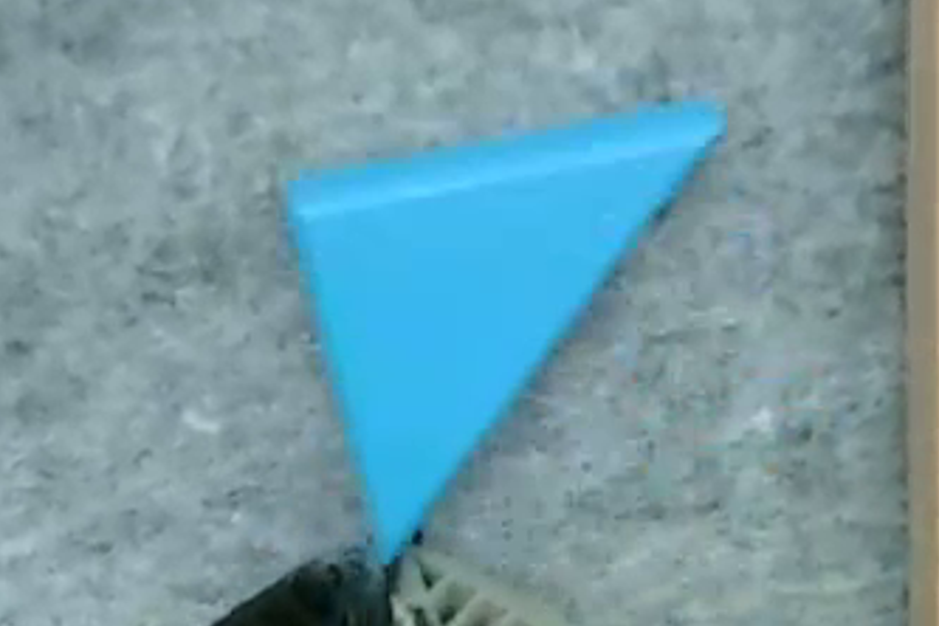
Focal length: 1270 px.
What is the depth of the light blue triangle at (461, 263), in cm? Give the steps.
Real span ≈ 2.2 cm
Opposite edges: (335, 166), (556, 337)
Span in the image = √((556 − 335)² + (337 − 166)²) = 279 px
Depth = focal length × real span / span in the image = 1270 × 2.2 / 279 = 10.0 cm
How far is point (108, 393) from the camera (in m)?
0.12
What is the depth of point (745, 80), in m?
0.10
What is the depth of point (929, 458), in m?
0.11
